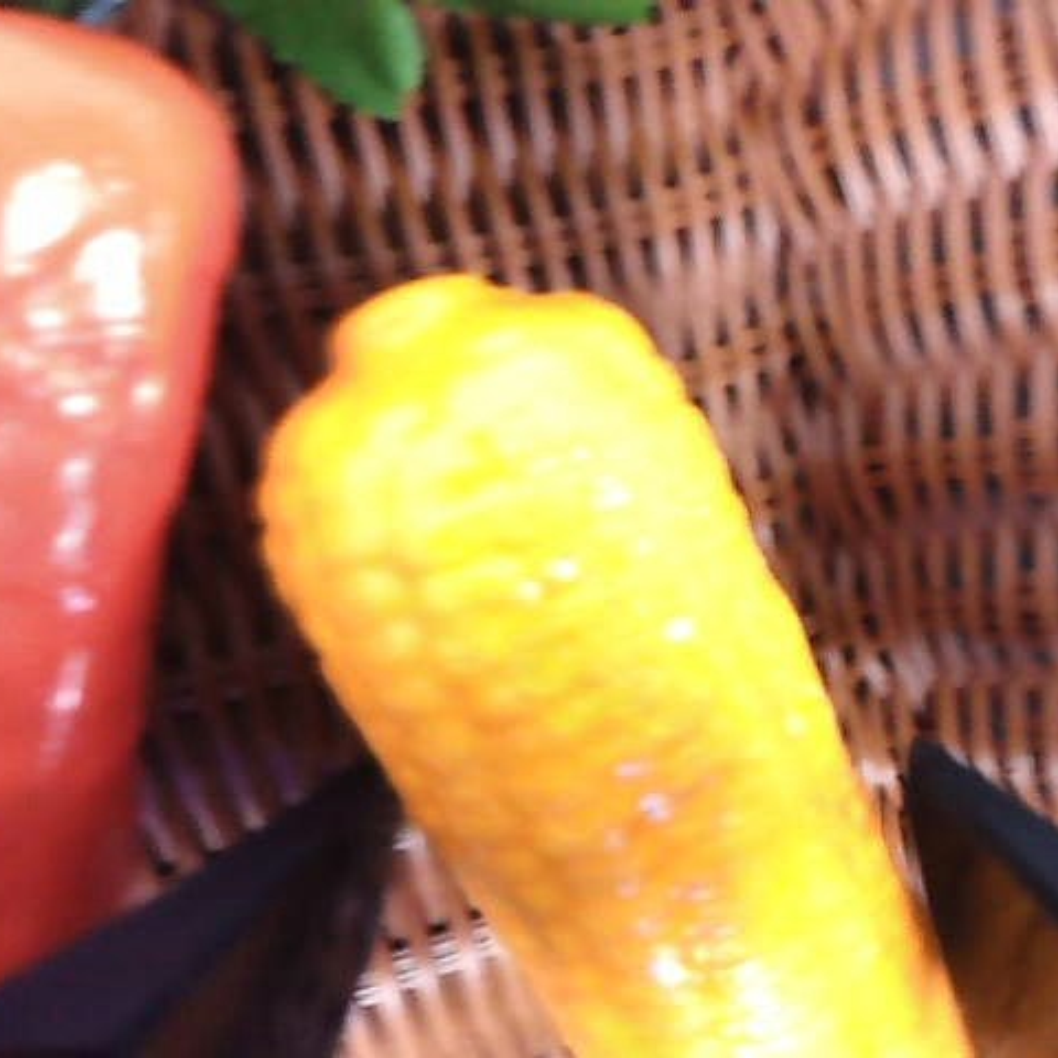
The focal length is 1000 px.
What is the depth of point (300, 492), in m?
0.089
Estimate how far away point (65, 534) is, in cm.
9.2
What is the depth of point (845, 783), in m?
0.106
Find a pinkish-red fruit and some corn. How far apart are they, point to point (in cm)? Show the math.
Pinkish-red fruit: pixel (45, 439), depth ≈ 8.8 cm
Corn: pixel (596, 708), depth ≈ 9.2 cm
Gap across the image ≈ 5.4 cm
Depth gap = 9.2 - 8.8 = 0.4 cm
Total distance = sqrt(gap across the image^2 + depth gap^2) = sqrt(5.4^2 + 0.4^2) = 5.4 cm
